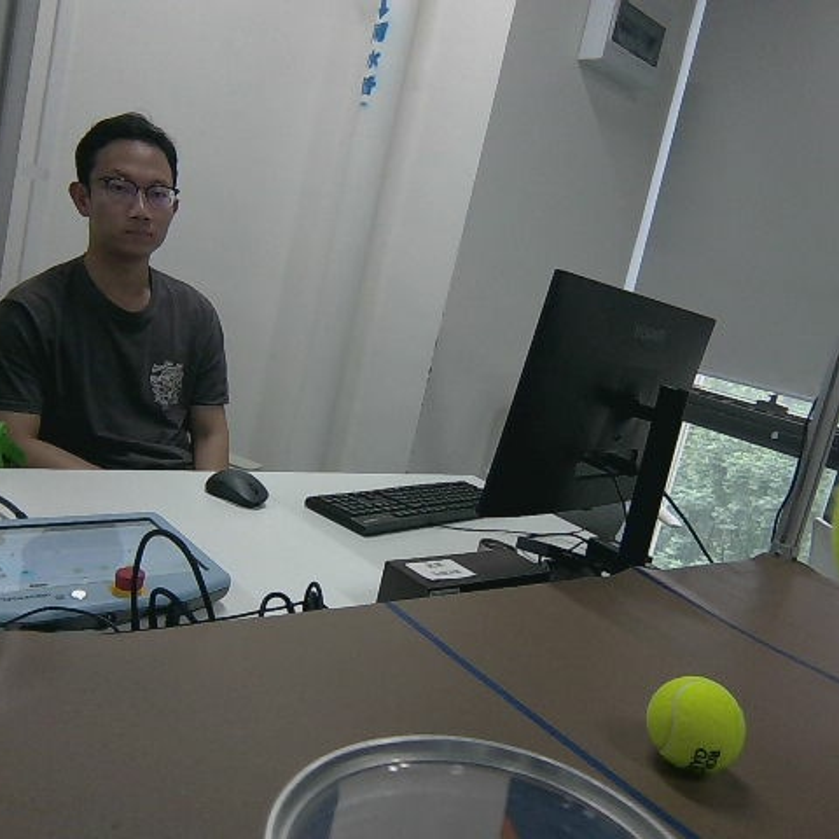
- For the ball at 693,717, is its width over 100 millimeters?
[a] Yes [b] No
- [b] No
- Let me know the depth of the ball at 693,717.
[a] 576 millimeters [b] 340 millimeters [c] 200 millimeters [d] 118 millimeters
- [a] 576 millimeters
